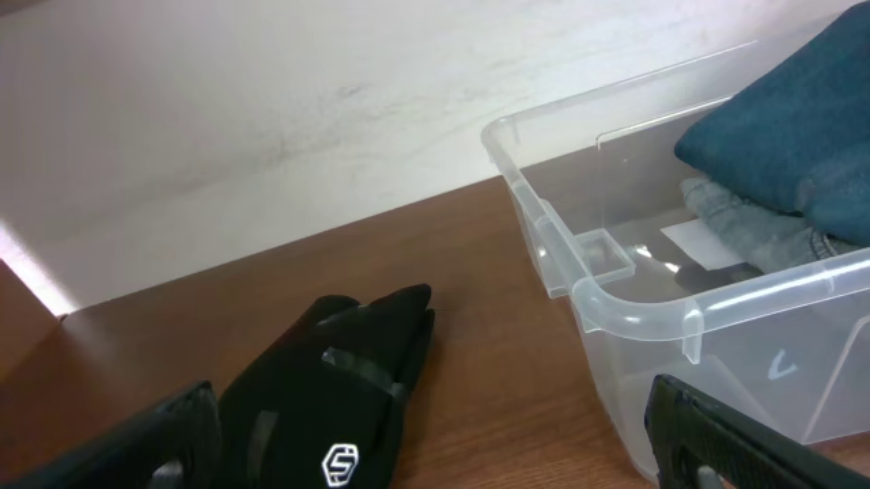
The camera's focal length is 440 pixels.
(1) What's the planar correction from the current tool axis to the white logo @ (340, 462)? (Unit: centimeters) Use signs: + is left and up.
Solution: 5.3, -14.5
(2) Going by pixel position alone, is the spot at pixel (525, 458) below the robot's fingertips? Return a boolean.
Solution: true
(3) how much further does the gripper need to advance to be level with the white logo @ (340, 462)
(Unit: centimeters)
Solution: 9.6
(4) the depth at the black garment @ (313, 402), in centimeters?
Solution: 27.1
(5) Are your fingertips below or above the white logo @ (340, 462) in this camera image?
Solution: above
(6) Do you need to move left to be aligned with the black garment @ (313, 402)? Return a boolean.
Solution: true
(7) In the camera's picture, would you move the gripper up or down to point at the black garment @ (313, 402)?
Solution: down
